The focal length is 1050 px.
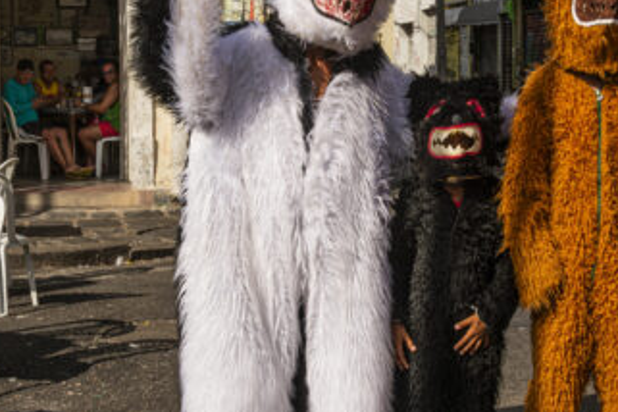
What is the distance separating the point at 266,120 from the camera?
3.45m

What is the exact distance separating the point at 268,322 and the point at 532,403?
100 cm

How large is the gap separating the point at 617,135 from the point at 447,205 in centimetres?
62

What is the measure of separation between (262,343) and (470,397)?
755mm

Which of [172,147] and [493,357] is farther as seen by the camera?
[172,147]

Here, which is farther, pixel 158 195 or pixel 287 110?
pixel 158 195

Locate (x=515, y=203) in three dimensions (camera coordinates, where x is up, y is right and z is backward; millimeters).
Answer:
(10, 693, -3528)

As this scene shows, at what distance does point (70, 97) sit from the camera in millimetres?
13963

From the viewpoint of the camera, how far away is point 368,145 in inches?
138

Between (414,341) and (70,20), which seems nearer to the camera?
(414,341)

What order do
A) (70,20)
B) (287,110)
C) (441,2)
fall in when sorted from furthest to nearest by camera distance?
(441,2), (70,20), (287,110)

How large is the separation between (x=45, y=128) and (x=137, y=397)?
8632mm

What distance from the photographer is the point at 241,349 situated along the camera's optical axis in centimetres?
340

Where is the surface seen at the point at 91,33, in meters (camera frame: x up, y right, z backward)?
(2.48, -3.12, -15.20)

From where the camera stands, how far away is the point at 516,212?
11.6 feet

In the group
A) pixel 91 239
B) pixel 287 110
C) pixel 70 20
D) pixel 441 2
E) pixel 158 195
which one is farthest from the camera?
pixel 441 2

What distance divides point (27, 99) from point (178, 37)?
10.1m

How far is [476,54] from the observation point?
106 ft

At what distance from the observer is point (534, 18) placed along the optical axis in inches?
1029

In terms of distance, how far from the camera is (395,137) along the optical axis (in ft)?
11.9

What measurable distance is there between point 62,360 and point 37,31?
9.82m

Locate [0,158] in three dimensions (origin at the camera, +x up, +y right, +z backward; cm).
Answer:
(56, -360, -1250)

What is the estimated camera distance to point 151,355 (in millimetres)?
6147
